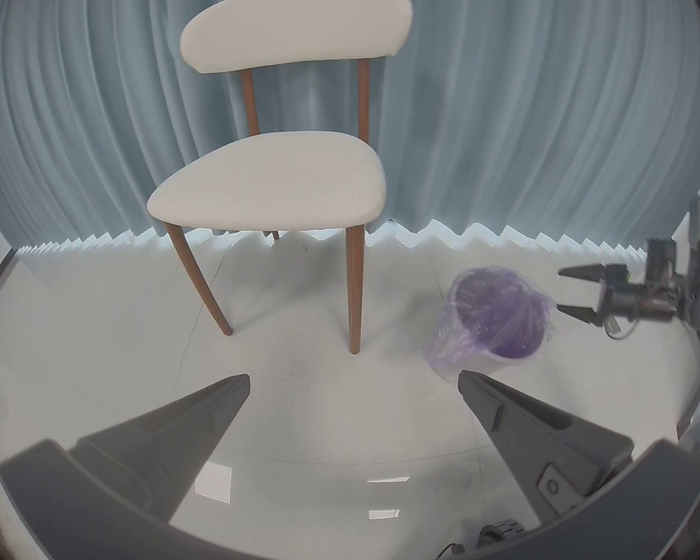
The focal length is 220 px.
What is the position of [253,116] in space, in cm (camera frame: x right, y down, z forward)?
(-28.4, -47.3, 52.2)

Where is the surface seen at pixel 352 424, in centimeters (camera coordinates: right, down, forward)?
(0.6, 36.7, 51.3)

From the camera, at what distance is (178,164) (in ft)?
2.16

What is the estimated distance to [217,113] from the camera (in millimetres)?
531

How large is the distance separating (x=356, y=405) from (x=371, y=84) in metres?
0.89

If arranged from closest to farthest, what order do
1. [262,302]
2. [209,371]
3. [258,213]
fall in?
[258,213], [209,371], [262,302]

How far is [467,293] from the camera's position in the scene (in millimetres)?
494

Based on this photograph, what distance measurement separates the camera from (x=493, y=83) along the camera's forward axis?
0.47 m

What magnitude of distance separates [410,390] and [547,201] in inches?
38.84

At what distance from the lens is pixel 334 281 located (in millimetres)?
815

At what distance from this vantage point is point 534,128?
0.55 meters

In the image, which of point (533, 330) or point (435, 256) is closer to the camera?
point (533, 330)

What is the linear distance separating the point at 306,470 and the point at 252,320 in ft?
1.58

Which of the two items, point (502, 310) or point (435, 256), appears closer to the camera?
point (502, 310)

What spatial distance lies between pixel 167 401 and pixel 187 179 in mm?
660

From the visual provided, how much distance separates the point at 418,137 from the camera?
64.5 centimetres

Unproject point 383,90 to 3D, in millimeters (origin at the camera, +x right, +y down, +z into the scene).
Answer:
(96, -533, 498)

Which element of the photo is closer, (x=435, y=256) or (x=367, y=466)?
(x=367, y=466)

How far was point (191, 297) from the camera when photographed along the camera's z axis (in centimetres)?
77.9

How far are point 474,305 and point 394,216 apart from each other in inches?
19.63

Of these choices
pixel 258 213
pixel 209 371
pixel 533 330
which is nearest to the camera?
pixel 258 213

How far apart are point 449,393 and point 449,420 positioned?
2.84 inches

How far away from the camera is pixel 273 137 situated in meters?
0.46
